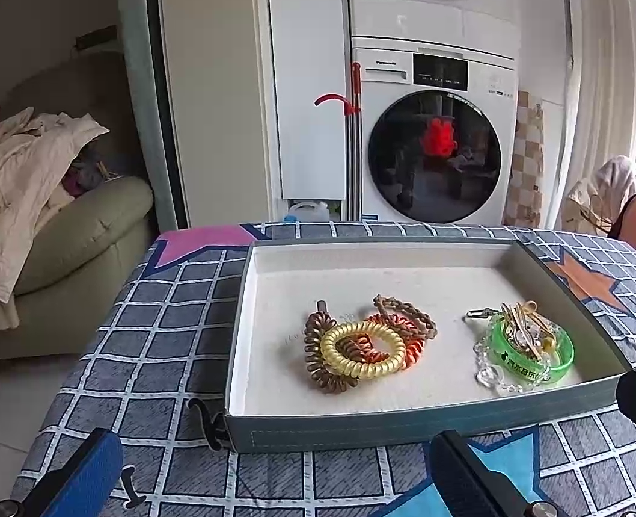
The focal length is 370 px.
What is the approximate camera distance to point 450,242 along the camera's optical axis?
0.374 m

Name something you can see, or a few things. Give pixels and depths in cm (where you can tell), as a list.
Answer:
- yellow coil (359, 348): 24.4 cm
- shallow grey-blue tray (392, 431): 18.6 cm
- sofa (37, 254): 72.8 cm
- green bangle (536, 356)
- black hair clip (211, 425): 20.7 cm

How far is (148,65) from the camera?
0.875 meters

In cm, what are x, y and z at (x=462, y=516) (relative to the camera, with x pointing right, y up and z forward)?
(3.7, -5.9, 6.8)

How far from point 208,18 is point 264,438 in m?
1.014

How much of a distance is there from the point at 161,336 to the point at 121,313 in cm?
6.2

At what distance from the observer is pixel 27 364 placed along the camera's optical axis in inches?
37.35

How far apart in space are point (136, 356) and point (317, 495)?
0.185m

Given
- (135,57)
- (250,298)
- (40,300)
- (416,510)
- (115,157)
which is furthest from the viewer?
(115,157)

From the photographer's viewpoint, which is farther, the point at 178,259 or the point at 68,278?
the point at 68,278

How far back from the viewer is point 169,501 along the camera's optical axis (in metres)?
0.158

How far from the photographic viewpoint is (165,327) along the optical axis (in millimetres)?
301

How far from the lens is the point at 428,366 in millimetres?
250

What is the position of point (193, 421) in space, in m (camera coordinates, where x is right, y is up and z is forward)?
(-0.079, -0.103, 0.211)

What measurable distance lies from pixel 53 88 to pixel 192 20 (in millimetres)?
805

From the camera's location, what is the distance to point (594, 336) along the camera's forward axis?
24.8cm

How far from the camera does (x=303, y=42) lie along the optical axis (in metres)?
1.116
